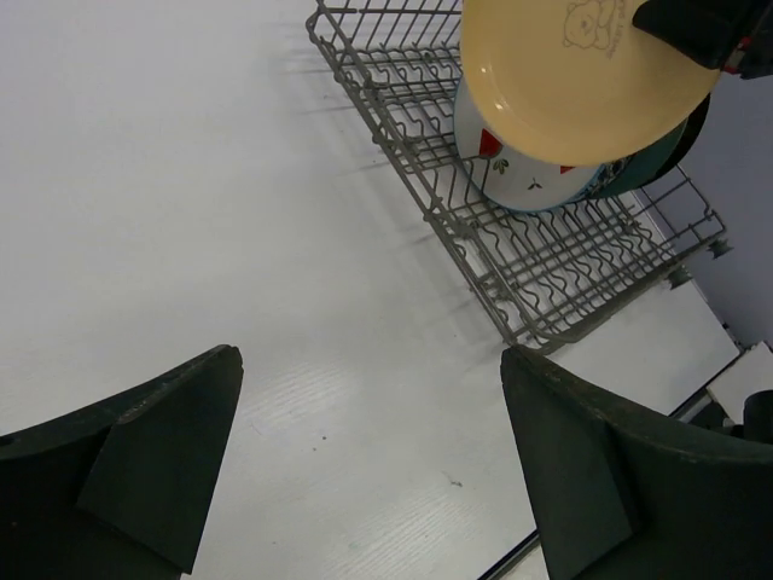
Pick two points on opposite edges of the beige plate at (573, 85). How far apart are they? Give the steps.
Real size ≈ 17.6 cm
Edges: (468, 82), (715, 82)
Size in the image = 715 − 468 = 247 px
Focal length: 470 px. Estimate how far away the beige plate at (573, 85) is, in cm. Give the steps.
Depth = focal length × real size / size in the image = 470 × 17.6 / 247 = 33.5 cm
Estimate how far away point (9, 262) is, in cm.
33.7
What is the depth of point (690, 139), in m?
0.53
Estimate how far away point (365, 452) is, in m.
0.39
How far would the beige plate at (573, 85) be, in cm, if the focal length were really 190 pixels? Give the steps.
Depth = focal length × real size / size in the image = 190 × 17.6 / 247 = 13.5 cm
